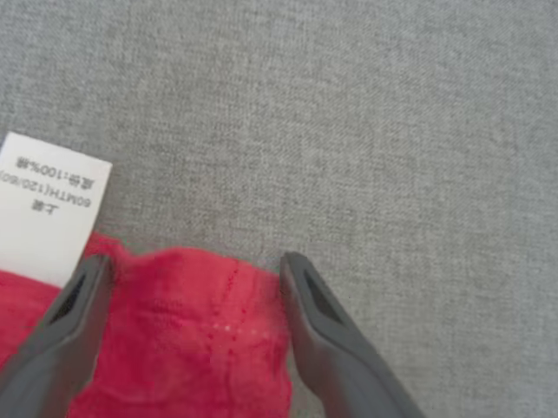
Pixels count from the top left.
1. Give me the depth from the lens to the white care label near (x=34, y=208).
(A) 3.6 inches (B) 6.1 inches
A
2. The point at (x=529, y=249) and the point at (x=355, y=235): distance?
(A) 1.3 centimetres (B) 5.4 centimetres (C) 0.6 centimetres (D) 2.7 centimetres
B
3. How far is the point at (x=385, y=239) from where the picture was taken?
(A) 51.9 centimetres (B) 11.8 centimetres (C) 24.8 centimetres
B
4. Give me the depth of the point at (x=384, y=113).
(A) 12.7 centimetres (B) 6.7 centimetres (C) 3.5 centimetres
A
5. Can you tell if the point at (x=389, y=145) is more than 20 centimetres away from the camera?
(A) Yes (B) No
B
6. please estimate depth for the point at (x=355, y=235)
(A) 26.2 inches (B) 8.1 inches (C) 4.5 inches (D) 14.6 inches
C
